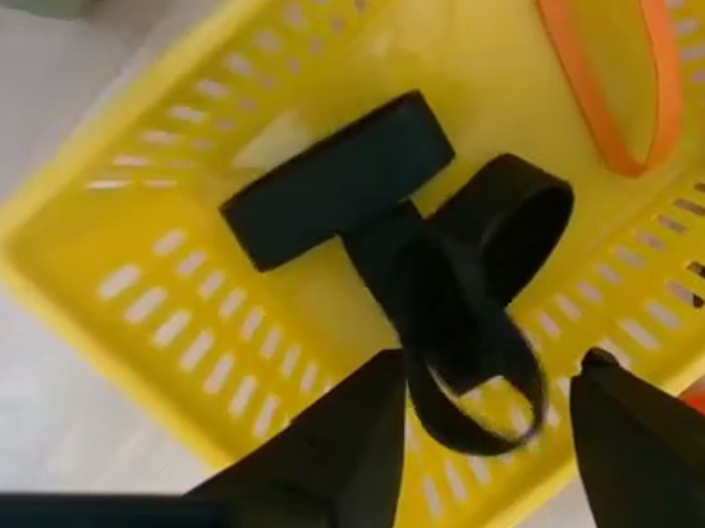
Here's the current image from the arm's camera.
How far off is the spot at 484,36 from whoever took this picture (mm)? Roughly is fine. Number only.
153
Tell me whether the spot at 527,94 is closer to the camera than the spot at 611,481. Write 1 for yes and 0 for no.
0
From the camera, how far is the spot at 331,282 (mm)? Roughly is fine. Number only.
168
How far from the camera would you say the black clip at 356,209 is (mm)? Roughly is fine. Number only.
150
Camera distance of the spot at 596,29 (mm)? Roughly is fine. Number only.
153
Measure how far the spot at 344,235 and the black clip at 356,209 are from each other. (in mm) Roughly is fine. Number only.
8
